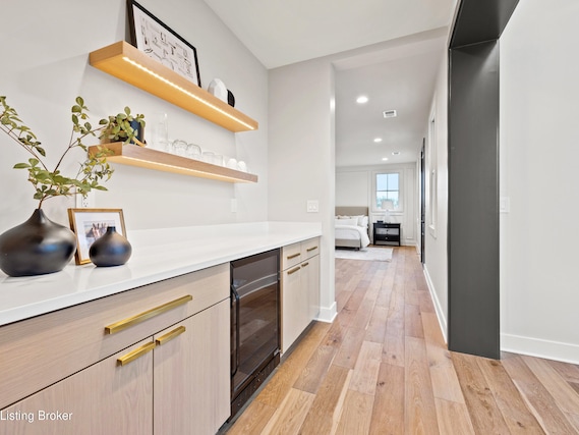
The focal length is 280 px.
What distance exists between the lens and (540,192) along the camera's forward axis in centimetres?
199

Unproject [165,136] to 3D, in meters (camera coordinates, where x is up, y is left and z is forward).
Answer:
(0.47, 0.72, 1.59)

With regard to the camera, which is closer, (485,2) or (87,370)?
(87,370)

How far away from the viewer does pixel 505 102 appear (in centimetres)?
208

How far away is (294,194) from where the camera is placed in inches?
107

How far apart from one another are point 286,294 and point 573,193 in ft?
6.82

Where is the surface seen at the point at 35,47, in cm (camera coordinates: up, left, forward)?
(68, 102, 108)

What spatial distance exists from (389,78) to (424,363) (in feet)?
9.49

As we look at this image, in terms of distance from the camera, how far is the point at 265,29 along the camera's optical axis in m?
2.23

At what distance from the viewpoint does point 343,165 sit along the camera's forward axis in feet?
29.6

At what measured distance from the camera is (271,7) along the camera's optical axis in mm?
2000

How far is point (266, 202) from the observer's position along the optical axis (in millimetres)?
2807

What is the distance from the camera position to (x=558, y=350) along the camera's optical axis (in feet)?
6.42

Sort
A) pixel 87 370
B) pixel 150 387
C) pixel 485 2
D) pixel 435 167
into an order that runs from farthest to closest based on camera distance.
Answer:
pixel 435 167 → pixel 485 2 → pixel 150 387 → pixel 87 370

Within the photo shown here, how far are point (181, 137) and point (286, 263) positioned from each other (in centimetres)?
109

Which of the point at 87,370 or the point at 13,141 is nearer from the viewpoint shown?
the point at 87,370

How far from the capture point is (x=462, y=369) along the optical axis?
72.9 inches

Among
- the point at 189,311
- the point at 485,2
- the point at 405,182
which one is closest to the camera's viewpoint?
the point at 189,311

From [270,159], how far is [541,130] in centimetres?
215

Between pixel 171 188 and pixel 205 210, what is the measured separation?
0.34 meters

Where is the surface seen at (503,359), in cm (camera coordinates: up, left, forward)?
(-100, -151, 198)

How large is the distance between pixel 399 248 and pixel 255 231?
641 cm

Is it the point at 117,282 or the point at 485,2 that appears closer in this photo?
the point at 117,282
